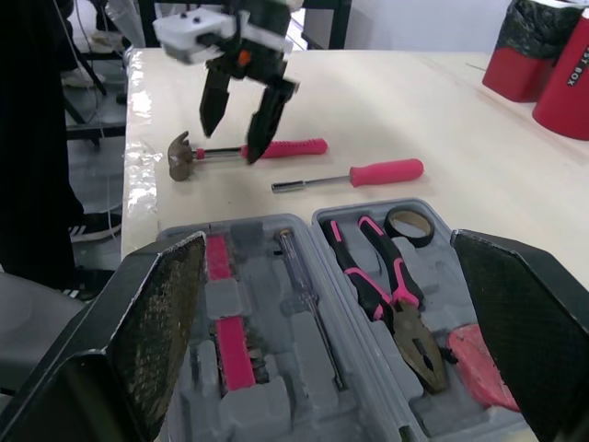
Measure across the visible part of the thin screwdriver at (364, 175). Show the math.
Physical size ~ 16.2 cm
Endpoints: (271, 187), (422, 168)
Size in pixels = sqrt((422 - 271)**2 + (187 - 168)**2) = 152 px
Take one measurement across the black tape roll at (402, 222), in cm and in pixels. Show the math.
Physical size ~ 4.2 cm
Endpoints: (385, 216), (432, 235)
Size in pixels = sqrt((432 - 385)**2 + (235 - 216)**2) = 51 px
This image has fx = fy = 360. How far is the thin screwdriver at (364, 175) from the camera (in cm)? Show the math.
Depth = focal length * physical size / size in pixels = 360 * 16.2 / 152 = 38.4 cm
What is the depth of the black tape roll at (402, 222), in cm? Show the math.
Depth = focal length * physical size / size in pixels = 360 * 4.2 / 51 = 29.6 cm
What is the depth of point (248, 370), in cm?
20.8
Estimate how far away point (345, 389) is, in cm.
21.0
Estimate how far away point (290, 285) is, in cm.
26.3
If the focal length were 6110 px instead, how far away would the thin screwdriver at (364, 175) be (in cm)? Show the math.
Depth = focal length * physical size / size in pixels = 6110 * 16.2 / 152 = 651.2 cm
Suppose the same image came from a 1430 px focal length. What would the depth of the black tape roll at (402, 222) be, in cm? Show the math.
Depth = focal length * physical size / size in pixels = 1430 * 4.2 / 51 = 117.8 cm
